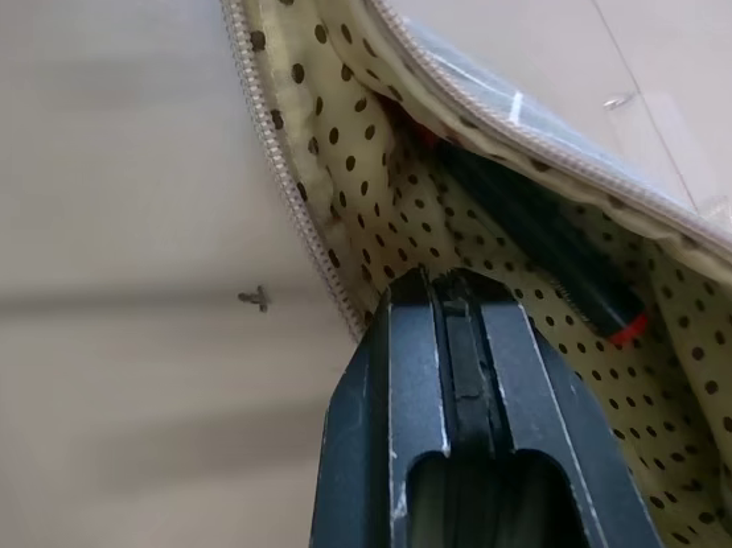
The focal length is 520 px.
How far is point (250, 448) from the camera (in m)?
0.131
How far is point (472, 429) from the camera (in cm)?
6.1
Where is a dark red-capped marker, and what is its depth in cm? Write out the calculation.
Pixel: (563, 279)
Edges: (523, 251), (562, 215)
Span in the image = √((562 − 523)² + (251 − 215)²) = 53 px
True span ≈ 1.3 cm
Depth = focal length × true span / span in the image = 520 × 1.3 / 53 = 12.8 cm
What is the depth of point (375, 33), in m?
0.079
